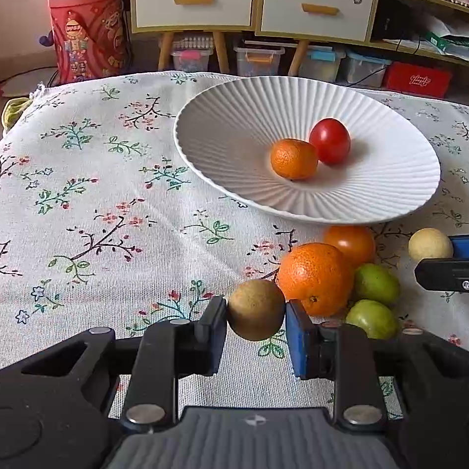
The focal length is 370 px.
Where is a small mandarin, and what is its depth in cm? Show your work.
Pixel: (293, 158)
Edge pixels: (270, 155), (317, 164)
Apparent span = √((317 - 270)² + (164 - 155)²) = 48 px
Actual span ≈ 3.6 cm
Distance = focal length × actual span / apparent span = 370 × 3.6 / 48 = 27.8 cm
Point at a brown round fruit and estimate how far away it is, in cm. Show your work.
Pixel: (256, 316)
Edge pixels: (256, 279), (256, 341)
Apparent span = 341 - 279 = 62 px
Actual span ≈ 2.6 cm
Distance = focal length × actual span / apparent span = 370 × 2.6 / 62 = 15.5 cm
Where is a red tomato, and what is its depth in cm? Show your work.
Pixel: (331, 141)
Edge pixels: (319, 120), (343, 162)
Apparent span = √((343 - 319)² + (162 - 120)²) = 48 px
Actual span ≈ 4.0 cm
Distance = focal length × actual span / apparent span = 370 × 4.0 / 48 = 30.8 cm
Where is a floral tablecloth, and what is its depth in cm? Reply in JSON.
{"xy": [77, 224], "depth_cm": 23.3}
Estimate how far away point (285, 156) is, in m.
0.266
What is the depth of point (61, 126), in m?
0.305
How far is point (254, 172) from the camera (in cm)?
27.4
